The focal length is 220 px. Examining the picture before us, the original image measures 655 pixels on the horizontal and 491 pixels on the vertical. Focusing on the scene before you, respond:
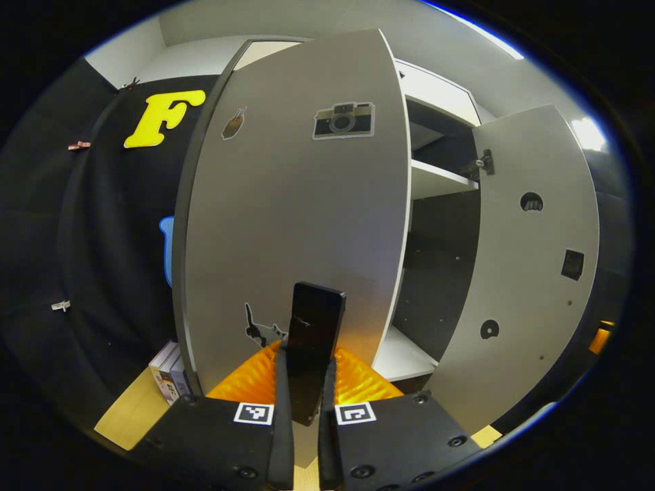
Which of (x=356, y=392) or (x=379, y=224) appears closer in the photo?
(x=356, y=392)

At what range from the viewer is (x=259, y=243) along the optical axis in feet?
0.510

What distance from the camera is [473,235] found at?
289 millimetres

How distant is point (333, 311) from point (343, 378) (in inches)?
1.60

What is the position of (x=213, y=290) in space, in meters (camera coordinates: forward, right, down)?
(0.160, -0.094, 0.043)

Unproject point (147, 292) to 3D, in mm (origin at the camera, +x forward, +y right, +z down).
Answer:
(468, -525, 160)

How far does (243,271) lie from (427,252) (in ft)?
1.202

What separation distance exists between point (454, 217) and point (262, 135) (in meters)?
0.332

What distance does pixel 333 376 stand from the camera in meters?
0.090

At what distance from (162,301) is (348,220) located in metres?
0.628

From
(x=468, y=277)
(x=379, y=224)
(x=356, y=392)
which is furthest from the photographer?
(x=468, y=277)

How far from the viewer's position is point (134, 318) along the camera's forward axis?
0.458m

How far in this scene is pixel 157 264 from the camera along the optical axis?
1.556 feet

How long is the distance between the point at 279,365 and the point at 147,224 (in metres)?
0.617

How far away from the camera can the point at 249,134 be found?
150 mm

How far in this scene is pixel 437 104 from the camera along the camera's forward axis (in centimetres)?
19.1

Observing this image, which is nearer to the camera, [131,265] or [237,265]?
[237,265]

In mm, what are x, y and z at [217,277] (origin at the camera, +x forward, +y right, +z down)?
(160, -89, 30)

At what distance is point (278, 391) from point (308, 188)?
0.453ft

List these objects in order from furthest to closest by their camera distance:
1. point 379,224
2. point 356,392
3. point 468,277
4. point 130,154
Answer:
point 130,154, point 468,277, point 379,224, point 356,392

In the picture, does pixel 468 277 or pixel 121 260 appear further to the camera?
pixel 121 260

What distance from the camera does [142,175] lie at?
0.438 meters

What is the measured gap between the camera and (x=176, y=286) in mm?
153
